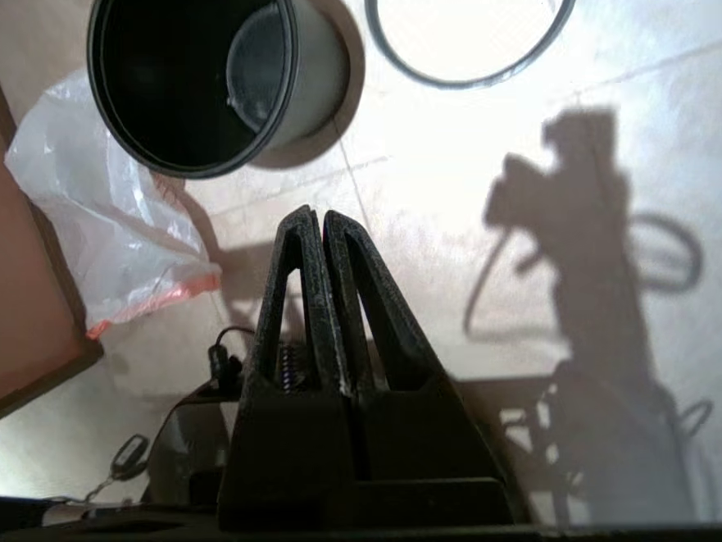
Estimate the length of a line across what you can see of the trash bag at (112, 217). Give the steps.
Actual size ≈ 36.0 cm
Edge pixels: (50, 88), (157, 309)
Size in pixels = sqrt((157 - 50)^2 + (309 - 88)^2) = 246 px
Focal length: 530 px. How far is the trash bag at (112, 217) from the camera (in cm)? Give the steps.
Depth = focal length * actual size / size in pixels = 530 * 36.0 / 246 = 77.6 cm
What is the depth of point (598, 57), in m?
0.616
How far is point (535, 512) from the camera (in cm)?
78.0
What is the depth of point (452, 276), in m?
0.749
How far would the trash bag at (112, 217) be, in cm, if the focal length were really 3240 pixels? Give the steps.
Depth = focal length * actual size / size in pixels = 3240 * 36.0 / 246 = 474.1 cm
